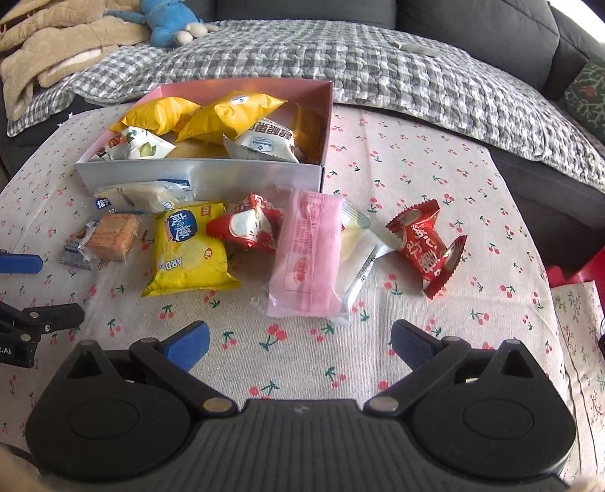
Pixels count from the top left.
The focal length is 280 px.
### Measure the width of the long pink wrapper from the image. Measure in centimeters.
3.7 cm.

### distance camera the grey checked quilt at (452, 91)
Measure in centimeters.
32.4 cm.

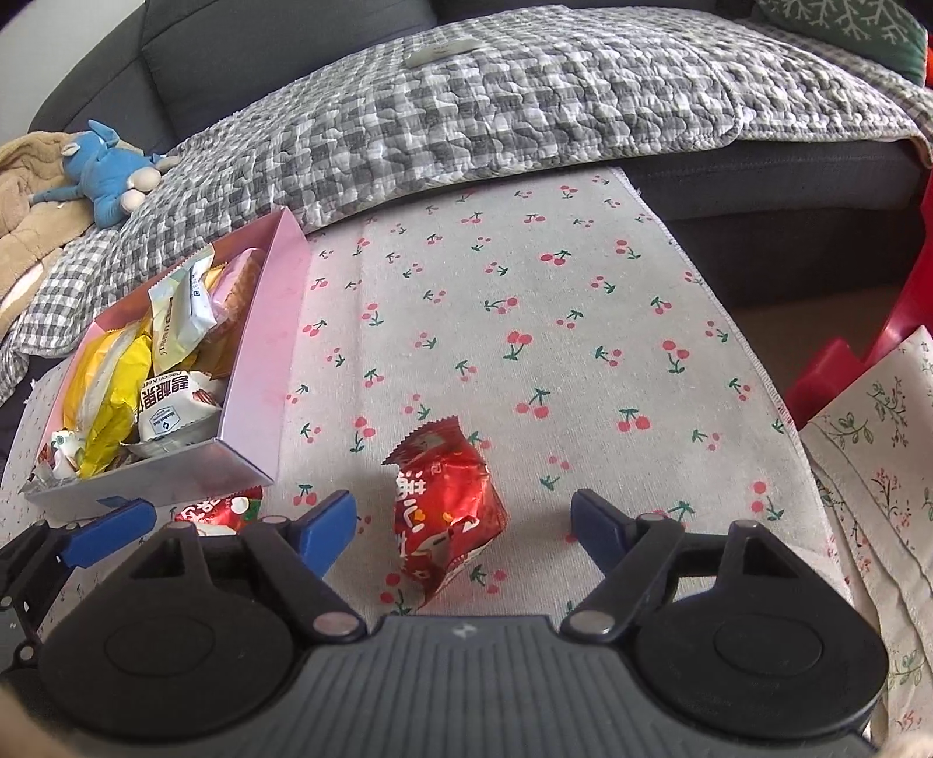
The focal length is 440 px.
### Measure the width of the red snack at (448, 506) from the image. Measure in centimeters.
3.8 cm.

### distance camera the red snack at (448, 506)
Measure in centimeters.
14.1 cm.

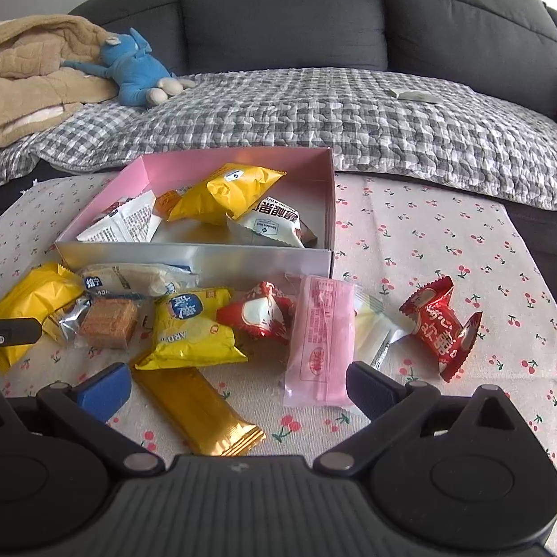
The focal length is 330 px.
### Measure the width of the pink bag from the image. Measure in centimeters.
3.6 cm.

### distance camera the red candy at (438, 326)
Measure in centimeters.
19.1 cm.

